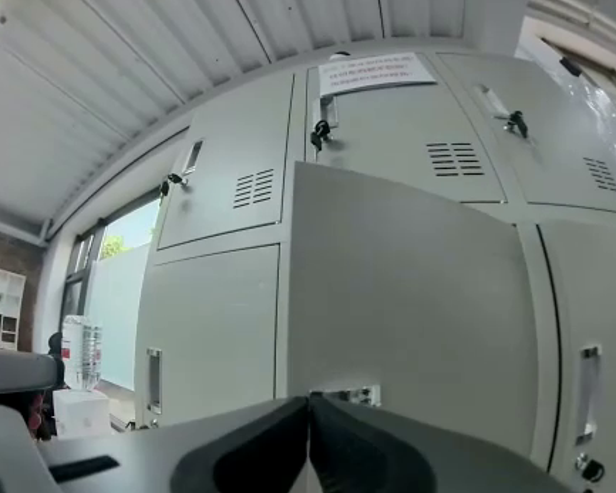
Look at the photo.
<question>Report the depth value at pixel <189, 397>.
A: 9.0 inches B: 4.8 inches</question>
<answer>A</answer>
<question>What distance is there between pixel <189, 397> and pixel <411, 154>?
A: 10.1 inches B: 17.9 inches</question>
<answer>B</answer>
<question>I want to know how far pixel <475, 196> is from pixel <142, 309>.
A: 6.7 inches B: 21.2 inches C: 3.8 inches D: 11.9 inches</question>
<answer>B</answer>
